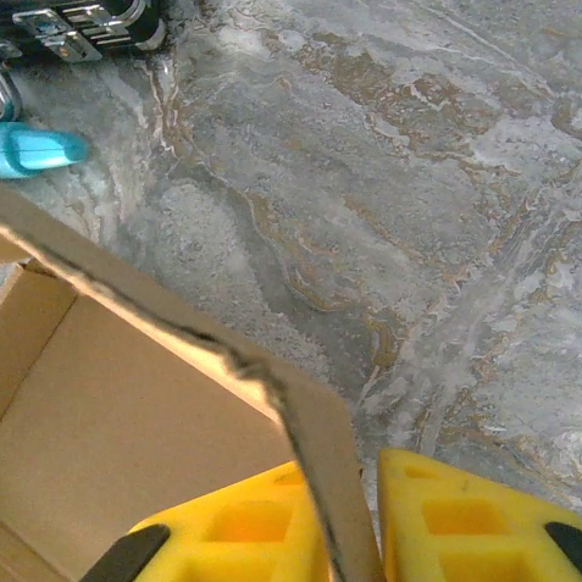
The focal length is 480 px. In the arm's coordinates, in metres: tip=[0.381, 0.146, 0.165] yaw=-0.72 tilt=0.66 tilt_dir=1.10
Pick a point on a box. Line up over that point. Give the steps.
Box: pixel (112, 405)
Spot straight below the gripper: (413, 420)
Gap right in the image ≈ -0.165 m
Gap up in the image ≈ 0.009 m
Image right, in the arm's axes = (cos(yaw), sin(yaw)) = (cos(-0.72), sin(-0.72)) = (0.752, -0.659)
Image up, in the arm's axes = (-sin(yaw), cos(yaw)) = (0.659, 0.752)
Move = gap right × image right + gap up × image up = -0.165 × (0.752, -0.659) + 0.009 × (0.659, 0.752) = (-0.118, 0.116) m
Goal = tip + move = (0.381, 0.146) + (-0.118, 0.116) = (0.263, 0.262) m
Distance to move = √((-0.118)² + 0.116²) = 0.165 m
Lined up before moving (within 0.02 m)? 0.165 ≥ 0.02, so no
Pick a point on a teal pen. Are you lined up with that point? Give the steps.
Teal pen: pixel (6, 149)
Spot straight below the gripper: (413, 420)
Gap right in the image ≈ -0.224 m
Gap up in the image ≈ 0.155 m
Image right, in the arm's axes = (cos(yaw), sin(yaw)) = (cos(-0.72), sin(-0.72)) = (0.752, -0.659)
Image up, in the arm's axes = (-sin(yaw), cos(yaw)) = (0.659, 0.752)
Move = gap right × image right + gap up × image up = -0.224 × (0.752, -0.659) + 0.155 × (0.659, 0.752) = (-0.066, 0.264) m
Goal = tip + move = (0.381, 0.146) + (-0.066, 0.264) = (0.315, 0.410) m
Distance to move = √((-0.066)² + 0.264²) = 0.272 m
Lined up (within 0.02 m)? 0.272 ≥ 0.02, so no
